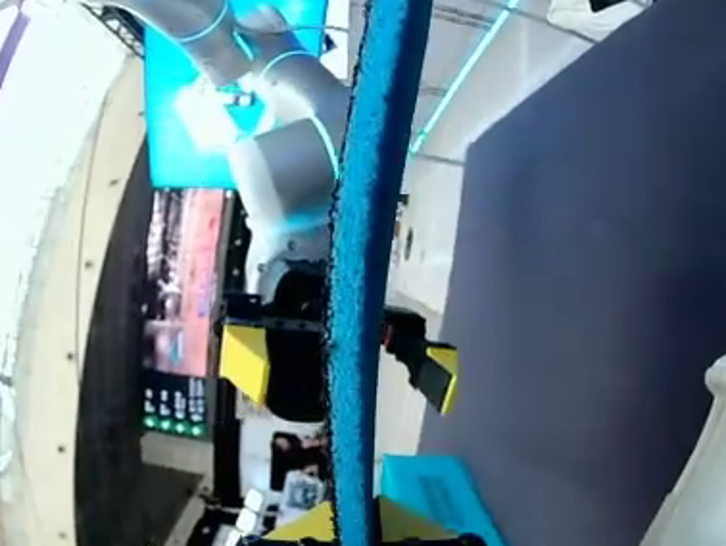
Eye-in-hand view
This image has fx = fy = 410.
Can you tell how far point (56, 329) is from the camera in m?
4.75m
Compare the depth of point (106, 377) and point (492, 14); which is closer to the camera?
Point (492, 14)
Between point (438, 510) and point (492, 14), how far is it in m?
3.78m
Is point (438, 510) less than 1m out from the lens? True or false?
True
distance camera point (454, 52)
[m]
3.66m
